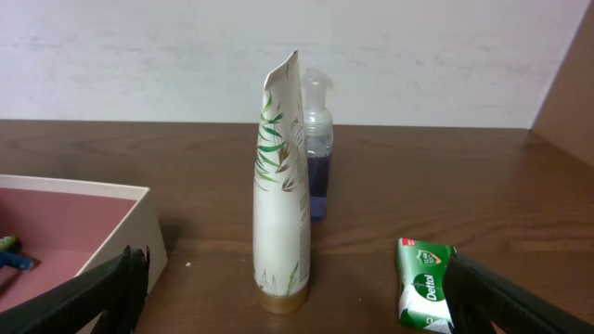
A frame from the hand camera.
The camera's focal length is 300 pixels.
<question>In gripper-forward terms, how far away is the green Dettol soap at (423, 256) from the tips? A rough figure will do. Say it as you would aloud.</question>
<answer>six inches</answer>
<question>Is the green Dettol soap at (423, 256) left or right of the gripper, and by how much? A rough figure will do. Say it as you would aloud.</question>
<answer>right by five inches</answer>
